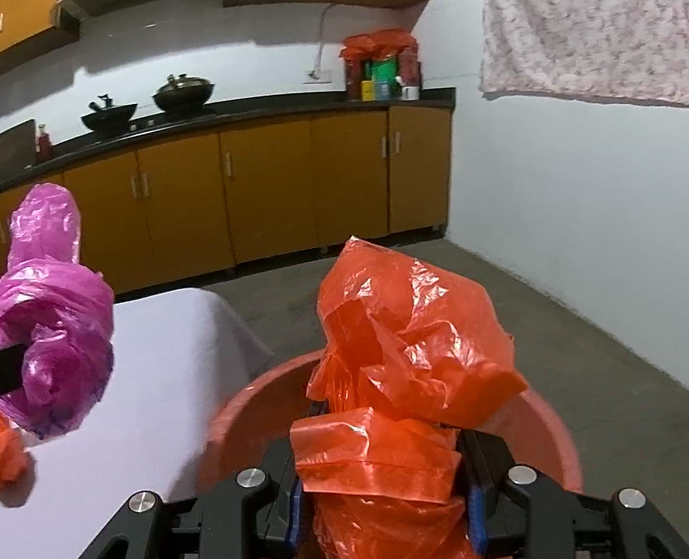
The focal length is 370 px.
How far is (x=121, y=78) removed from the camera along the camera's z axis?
1.605 m

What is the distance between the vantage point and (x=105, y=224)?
1.420 metres

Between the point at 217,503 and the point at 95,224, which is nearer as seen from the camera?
the point at 217,503

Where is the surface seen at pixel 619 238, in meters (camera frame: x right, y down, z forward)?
(0.925, -0.165, 1.017)

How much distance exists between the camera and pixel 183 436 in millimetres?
262

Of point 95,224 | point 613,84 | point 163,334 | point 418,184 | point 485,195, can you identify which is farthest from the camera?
point 418,184

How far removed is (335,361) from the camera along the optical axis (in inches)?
3.73

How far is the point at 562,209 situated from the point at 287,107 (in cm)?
123.1

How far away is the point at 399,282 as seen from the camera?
90 mm

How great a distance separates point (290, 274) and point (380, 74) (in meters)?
1.230

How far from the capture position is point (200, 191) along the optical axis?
5.048ft

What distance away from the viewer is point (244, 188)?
1605mm

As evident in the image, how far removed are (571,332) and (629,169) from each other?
0.628 m

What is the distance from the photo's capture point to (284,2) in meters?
1.735

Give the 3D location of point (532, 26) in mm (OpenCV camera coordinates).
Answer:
(713, -1060, 1118)

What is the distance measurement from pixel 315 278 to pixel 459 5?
159.8 centimetres

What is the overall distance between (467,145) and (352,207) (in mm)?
661

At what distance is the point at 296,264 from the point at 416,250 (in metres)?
0.622

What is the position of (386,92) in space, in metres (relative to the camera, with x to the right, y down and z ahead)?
(0.204, -1.036, 1.867)

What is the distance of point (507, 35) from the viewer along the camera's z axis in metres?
1.255

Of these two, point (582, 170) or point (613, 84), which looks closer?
point (613, 84)

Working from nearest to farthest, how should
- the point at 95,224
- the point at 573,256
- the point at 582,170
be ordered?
the point at 582,170 → the point at 573,256 → the point at 95,224

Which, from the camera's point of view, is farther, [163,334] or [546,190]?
[546,190]
